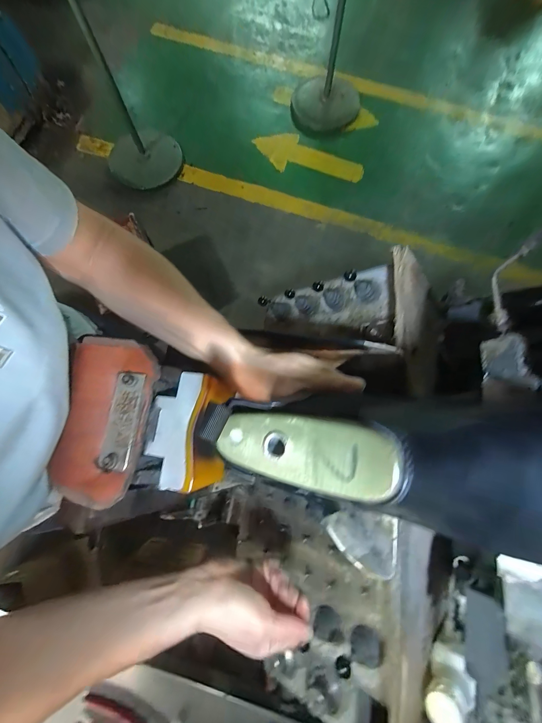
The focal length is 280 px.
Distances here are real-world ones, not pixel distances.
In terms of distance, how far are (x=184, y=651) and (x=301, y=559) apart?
0.333 metres

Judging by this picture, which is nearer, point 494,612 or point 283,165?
point 494,612

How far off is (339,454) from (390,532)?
0.900 feet

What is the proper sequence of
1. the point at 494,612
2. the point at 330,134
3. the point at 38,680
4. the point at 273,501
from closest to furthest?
the point at 38,680 → the point at 494,612 → the point at 273,501 → the point at 330,134

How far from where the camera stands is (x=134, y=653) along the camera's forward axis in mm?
260

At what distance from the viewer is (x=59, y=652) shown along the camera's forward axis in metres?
0.245

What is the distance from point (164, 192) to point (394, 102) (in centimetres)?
175.4

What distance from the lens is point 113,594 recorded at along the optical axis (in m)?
0.286

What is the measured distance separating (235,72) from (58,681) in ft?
9.702

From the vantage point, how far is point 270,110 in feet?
6.541

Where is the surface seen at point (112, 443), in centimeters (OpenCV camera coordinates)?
(-13.9, 7.2, 24.7)

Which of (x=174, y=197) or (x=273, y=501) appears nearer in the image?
(x=273, y=501)

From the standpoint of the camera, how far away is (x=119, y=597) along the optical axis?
28.4cm

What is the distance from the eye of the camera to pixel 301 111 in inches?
80.22

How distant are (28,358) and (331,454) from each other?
246 mm

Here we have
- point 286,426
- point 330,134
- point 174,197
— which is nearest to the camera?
point 286,426

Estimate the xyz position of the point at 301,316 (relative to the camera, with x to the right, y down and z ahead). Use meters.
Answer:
(0.070, -0.105, 0.657)

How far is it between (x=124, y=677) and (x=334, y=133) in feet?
8.864

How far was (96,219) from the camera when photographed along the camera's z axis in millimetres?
297

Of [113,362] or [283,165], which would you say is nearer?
[113,362]

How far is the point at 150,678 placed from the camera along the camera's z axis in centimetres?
50.6

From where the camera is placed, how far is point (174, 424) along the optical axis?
0.251 metres

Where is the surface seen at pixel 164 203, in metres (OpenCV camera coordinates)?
(-0.662, -0.986, 1.760)
